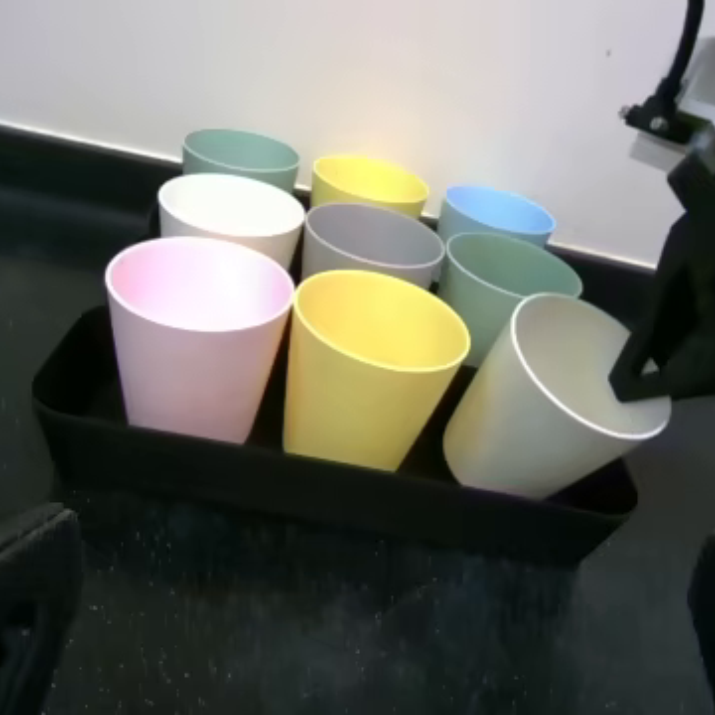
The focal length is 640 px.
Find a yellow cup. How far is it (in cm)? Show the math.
Pixel: (368, 368)
Edge pixels: (287, 354), (450, 384)
Span in the image = √((450 − 287)² + (384 − 354)²) = 166 px
True span ≈ 7.2 cm
Distance from the camera = focal length × true span ÷ span in the image = 640 × 7.2 ÷ 166 = 27.8 cm
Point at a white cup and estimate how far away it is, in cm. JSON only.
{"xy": [547, 398], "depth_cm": 25.9}
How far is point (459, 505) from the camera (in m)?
0.28
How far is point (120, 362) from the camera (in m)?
0.28
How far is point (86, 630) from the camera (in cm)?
23.0
